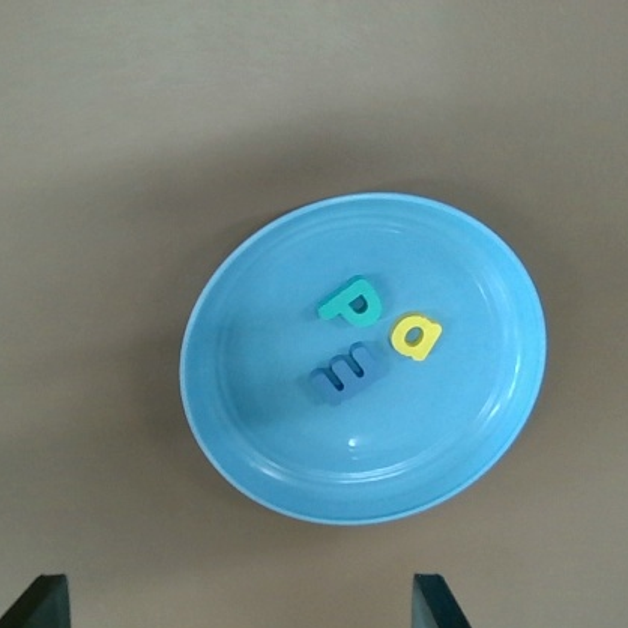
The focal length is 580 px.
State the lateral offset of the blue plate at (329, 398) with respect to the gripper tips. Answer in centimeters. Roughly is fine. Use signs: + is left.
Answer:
-4
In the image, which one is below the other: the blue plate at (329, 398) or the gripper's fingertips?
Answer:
the gripper's fingertips
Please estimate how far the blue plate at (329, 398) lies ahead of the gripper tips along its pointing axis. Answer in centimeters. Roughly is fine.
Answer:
17
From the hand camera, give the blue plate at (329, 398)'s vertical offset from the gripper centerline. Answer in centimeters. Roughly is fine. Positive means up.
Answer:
3
